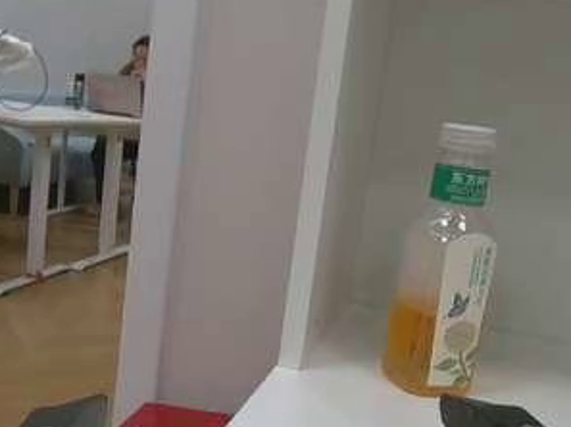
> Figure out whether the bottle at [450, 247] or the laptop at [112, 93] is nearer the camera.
bottle
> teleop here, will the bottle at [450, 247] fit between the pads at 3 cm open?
no
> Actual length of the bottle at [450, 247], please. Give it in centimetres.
20
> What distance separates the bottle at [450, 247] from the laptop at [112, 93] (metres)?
4.07
